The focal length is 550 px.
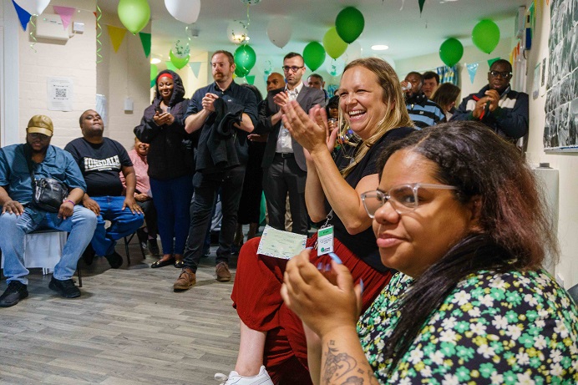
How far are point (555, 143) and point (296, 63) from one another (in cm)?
191

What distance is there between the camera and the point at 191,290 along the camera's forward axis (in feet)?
12.3

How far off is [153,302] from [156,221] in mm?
1658

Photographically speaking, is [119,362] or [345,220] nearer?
[345,220]

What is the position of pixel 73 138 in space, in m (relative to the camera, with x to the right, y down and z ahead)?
(-1.96, -0.49, 5.05)

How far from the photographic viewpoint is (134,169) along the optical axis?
4711 millimetres

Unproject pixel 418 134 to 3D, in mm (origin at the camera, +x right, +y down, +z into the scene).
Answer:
(242, -109, 1033)

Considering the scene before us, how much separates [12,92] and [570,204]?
4365mm

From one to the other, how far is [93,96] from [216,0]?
2.02 metres

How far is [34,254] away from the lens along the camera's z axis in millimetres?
3803

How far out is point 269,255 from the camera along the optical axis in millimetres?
1853

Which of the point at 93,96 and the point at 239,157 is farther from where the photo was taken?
the point at 93,96

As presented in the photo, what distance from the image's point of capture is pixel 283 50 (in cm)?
982

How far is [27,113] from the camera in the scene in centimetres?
483

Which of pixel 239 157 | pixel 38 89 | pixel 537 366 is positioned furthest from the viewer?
pixel 38 89

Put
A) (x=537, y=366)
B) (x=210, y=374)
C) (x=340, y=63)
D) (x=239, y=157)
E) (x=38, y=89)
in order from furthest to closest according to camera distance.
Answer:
1. (x=340, y=63)
2. (x=38, y=89)
3. (x=239, y=157)
4. (x=210, y=374)
5. (x=537, y=366)

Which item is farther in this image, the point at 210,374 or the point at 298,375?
the point at 210,374

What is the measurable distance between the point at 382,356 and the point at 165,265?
3.71 meters

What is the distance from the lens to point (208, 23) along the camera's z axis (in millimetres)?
7652

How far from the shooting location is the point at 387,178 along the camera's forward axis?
1008 millimetres

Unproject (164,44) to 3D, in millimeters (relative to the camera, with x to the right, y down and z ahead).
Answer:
(-2082, -2482, 9312)

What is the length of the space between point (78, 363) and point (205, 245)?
7.94 feet

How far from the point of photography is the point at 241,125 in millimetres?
3953
